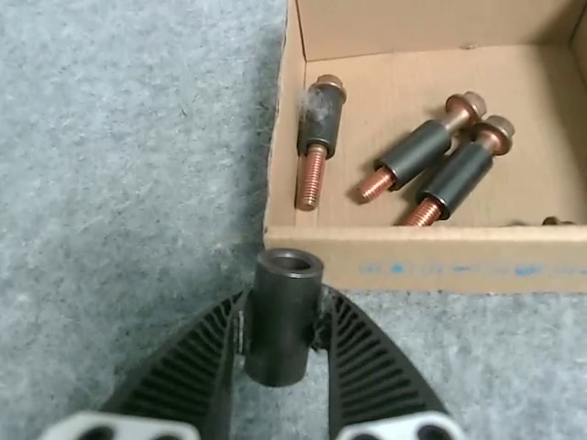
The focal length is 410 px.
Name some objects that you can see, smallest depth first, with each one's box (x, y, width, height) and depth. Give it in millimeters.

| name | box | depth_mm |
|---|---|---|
| copper bolt | [404, 198, 38, 29] | 175 |
| copper bolt | [357, 92, 130, 111] | 192 |
| copper bolt | [297, 144, 30, 67] | 194 |
| cardboard box | [264, 0, 323, 292] | 232 |

